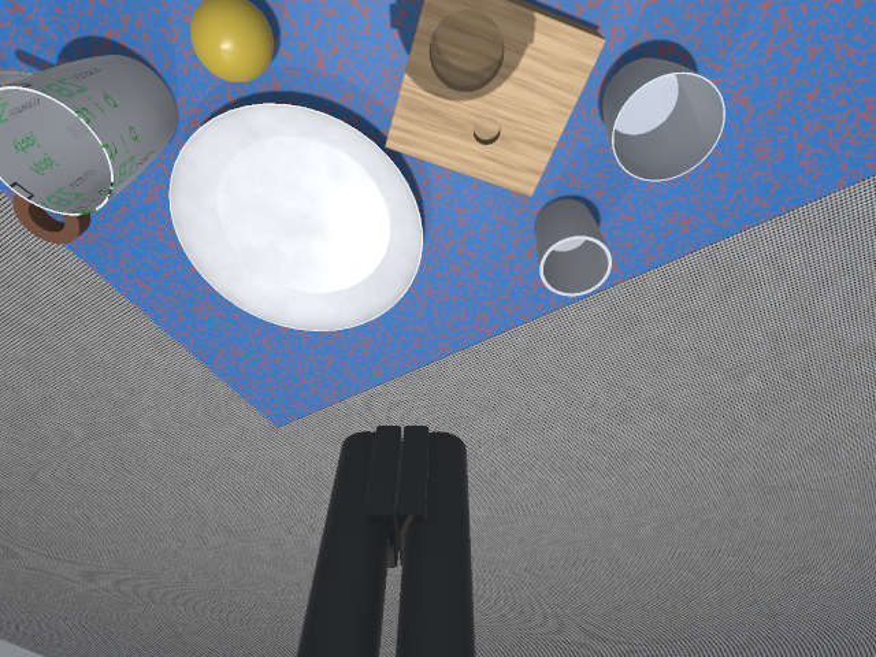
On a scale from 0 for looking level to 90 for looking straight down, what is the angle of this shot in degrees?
51 degrees

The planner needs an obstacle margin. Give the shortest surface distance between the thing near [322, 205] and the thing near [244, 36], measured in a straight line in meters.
0.017 m

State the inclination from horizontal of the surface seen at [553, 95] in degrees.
0 degrees

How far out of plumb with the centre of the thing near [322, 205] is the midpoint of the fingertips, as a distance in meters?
0.190 m

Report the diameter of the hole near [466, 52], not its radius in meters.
0.053 m

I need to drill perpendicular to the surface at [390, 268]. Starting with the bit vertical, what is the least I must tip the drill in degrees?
30 degrees

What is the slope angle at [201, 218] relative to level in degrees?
31 degrees

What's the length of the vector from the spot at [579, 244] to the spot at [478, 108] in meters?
0.168 m

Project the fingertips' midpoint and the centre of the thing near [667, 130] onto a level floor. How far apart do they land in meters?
0.152 m

